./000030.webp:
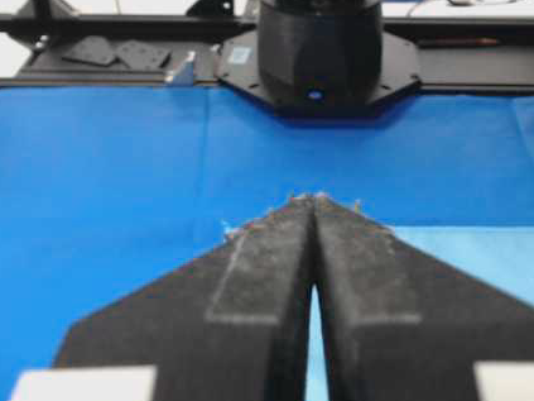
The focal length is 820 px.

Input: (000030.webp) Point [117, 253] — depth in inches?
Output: Close to 23.9 inches.
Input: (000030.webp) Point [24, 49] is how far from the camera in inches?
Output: Depth: 37.2 inches.
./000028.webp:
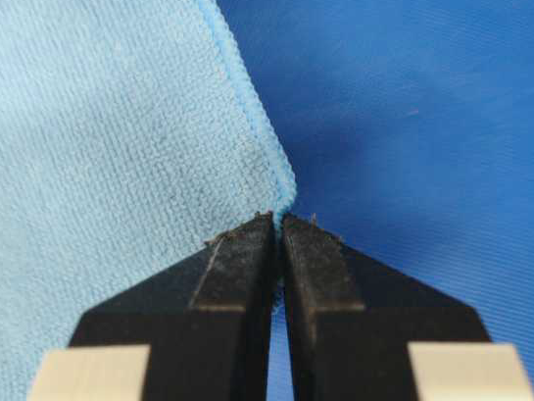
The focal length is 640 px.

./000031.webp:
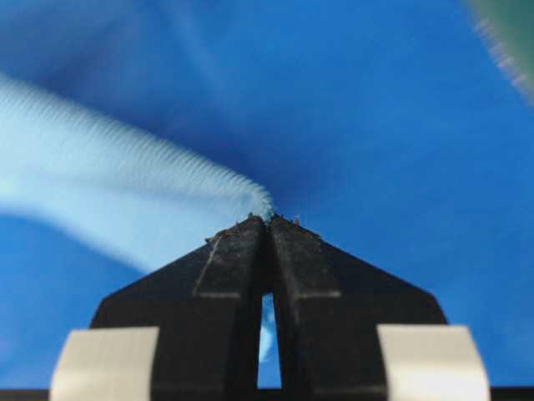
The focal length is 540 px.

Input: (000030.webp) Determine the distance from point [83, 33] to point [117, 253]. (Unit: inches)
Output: About 16.4 inches.
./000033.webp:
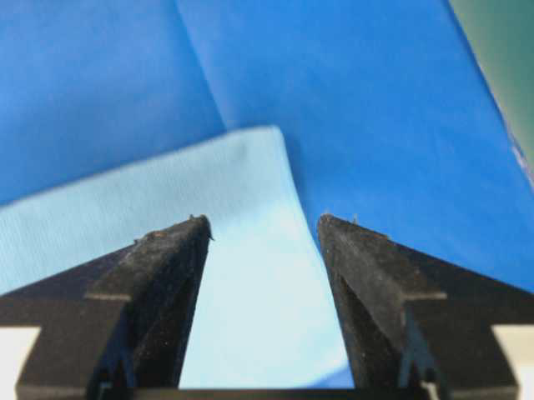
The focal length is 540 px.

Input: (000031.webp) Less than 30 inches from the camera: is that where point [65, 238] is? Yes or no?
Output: yes
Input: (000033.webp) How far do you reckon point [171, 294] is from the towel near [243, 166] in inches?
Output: Best guess: 8.3 inches.
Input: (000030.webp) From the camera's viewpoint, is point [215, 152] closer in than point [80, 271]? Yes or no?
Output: no
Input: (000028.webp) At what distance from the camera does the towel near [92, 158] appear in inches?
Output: Around 7.4 inches.
